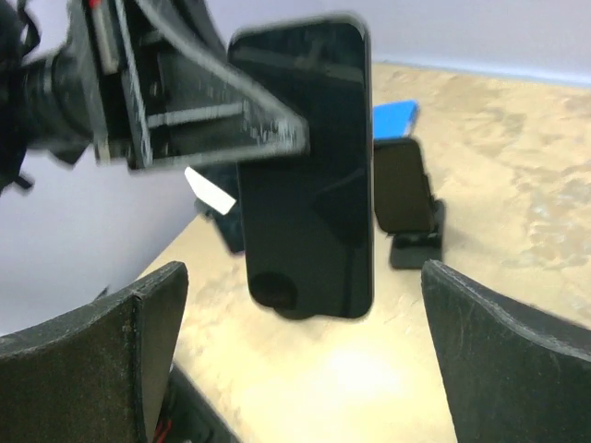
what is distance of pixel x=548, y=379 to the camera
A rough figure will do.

roughly 7 centimetres

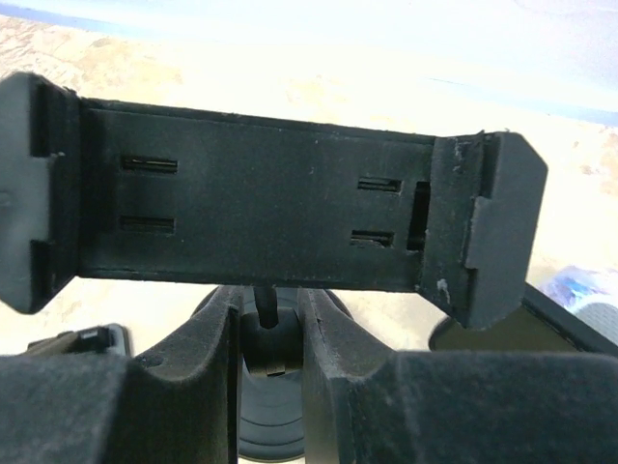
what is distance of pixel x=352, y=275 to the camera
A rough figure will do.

roughly 8 centimetres

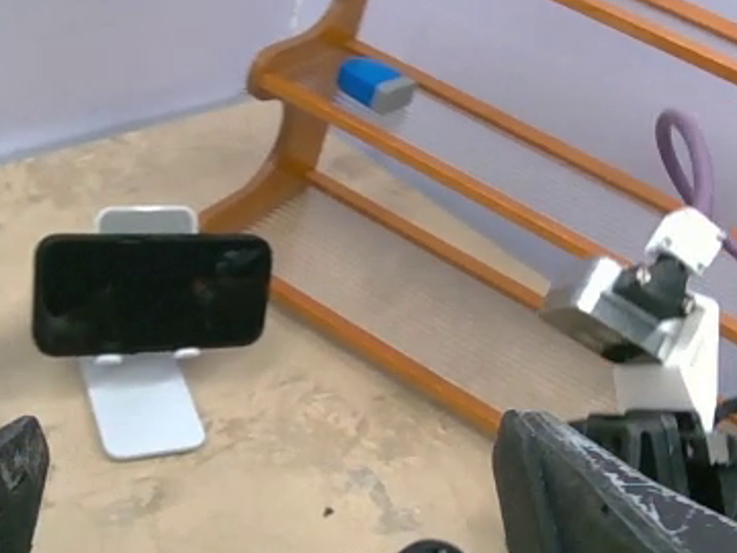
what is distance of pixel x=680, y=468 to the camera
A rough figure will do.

roughly 29 centimetres

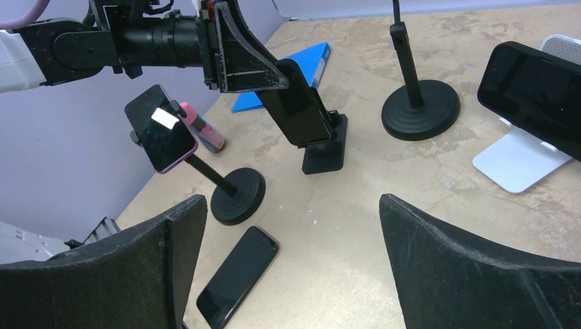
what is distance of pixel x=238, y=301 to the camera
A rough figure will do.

roughly 41 centimetres

